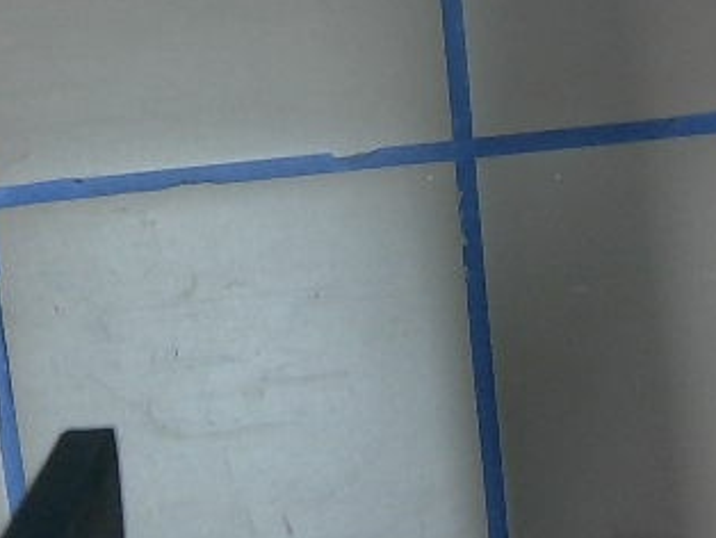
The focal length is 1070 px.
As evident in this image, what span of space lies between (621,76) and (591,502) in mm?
212

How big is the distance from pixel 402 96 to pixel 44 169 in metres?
0.179

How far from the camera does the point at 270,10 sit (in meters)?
0.503

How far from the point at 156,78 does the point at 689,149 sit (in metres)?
0.259

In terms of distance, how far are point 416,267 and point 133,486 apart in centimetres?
18.2

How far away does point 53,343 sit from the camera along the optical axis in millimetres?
537

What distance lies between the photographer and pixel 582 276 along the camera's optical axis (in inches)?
20.56

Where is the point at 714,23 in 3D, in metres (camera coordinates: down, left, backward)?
(-0.116, -0.169, -0.498)

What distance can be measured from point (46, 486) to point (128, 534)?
0.448 metres

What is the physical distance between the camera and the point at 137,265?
52.9 centimetres

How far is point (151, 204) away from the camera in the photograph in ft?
1.716

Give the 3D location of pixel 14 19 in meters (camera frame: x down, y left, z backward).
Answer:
(-0.121, 0.166, -0.508)

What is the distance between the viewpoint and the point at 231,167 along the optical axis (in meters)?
0.518

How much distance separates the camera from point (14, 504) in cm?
55.4

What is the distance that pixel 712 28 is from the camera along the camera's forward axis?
1.634ft

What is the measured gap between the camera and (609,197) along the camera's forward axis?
1.688 ft

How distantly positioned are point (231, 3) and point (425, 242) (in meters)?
0.149

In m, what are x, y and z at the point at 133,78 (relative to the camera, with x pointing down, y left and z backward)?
(-0.092, 0.109, -0.512)

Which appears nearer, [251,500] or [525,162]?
[525,162]

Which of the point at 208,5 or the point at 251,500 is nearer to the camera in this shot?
the point at 208,5
